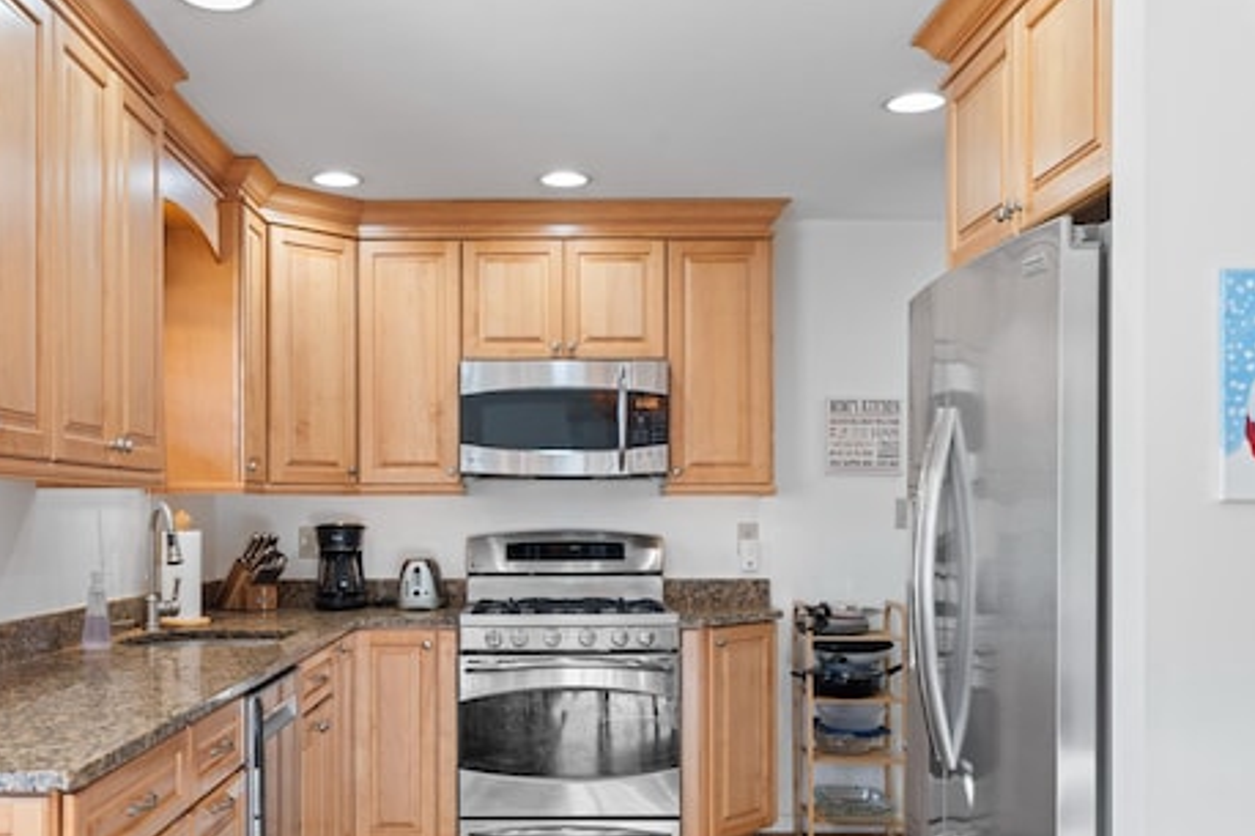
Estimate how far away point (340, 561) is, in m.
4.809
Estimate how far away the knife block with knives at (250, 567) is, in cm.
468.8
